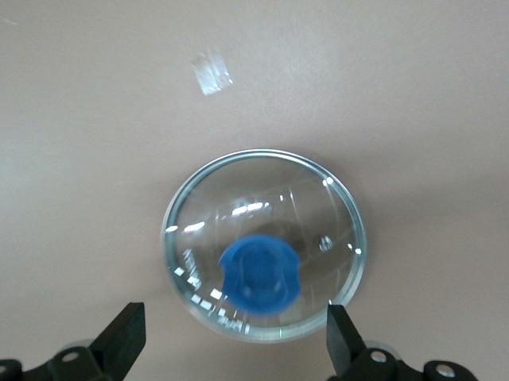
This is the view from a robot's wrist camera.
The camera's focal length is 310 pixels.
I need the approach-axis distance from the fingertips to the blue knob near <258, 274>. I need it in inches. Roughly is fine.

2

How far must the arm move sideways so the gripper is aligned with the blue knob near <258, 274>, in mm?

right: 12

